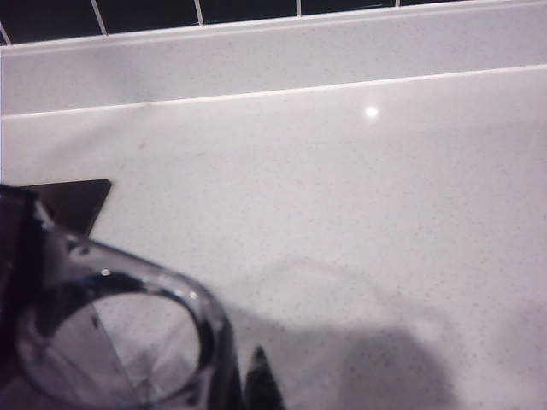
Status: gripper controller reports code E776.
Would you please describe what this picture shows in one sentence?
The picture shows a pale, speckled countertop with a matching raised edge and dark tiles behind it, while a shiny, dark-rimmed part with a rounded opening and a flat dark item appear at the left.

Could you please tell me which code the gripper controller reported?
The gripper controller reported code E776.

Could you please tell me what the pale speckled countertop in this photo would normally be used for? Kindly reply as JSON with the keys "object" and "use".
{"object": "countertop", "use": "a work surface for preparing food or setting things down"}

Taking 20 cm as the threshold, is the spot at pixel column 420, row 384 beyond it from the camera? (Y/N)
N.

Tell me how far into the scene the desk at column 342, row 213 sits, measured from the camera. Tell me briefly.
The range from the camera to the desk at column 342, row 213 is 21.4 cm.

